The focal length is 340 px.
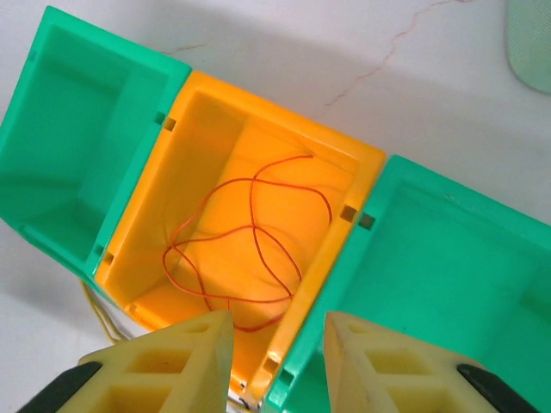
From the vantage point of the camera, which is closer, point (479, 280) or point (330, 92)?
point (479, 280)

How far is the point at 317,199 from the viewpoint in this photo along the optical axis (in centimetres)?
24.5

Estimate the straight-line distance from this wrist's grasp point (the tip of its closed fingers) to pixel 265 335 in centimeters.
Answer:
17.2

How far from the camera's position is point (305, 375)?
23.5 centimetres

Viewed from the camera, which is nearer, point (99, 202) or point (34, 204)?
point (34, 204)

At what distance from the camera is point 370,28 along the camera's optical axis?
241 millimetres

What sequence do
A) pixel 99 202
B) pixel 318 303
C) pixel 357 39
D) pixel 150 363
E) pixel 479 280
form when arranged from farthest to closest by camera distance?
pixel 99 202, pixel 357 39, pixel 479 280, pixel 318 303, pixel 150 363

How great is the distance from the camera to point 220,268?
264 mm

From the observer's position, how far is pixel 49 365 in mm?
315

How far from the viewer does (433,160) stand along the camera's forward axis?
0.23 meters

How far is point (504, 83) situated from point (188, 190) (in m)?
0.22

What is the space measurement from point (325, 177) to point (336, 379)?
0.583 ft

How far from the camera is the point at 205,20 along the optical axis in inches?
10.93

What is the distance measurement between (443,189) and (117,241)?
180mm

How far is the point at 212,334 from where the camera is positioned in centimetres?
7.6

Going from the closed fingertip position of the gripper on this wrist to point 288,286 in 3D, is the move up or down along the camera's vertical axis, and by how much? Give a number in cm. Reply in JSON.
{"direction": "down", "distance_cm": 2.6}

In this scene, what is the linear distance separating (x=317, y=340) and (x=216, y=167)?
14.7cm

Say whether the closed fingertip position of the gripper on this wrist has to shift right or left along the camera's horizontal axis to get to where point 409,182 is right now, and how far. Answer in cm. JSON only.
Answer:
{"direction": "right", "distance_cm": 6.3}

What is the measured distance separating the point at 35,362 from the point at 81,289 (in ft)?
0.30

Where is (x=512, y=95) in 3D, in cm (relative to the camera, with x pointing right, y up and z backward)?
(15.4, 7.2, -21.6)

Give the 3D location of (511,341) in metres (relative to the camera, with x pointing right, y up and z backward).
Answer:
(0.128, -0.072, -0.180)

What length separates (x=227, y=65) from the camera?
0.27 metres

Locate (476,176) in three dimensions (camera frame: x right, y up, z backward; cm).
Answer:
(13.4, 2.0, -22.1)

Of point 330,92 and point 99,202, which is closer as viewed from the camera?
point 330,92

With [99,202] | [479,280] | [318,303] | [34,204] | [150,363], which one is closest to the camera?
[150,363]

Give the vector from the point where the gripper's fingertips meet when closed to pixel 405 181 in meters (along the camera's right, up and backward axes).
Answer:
(0.061, 0.046, -0.066)

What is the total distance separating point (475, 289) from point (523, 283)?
26 millimetres
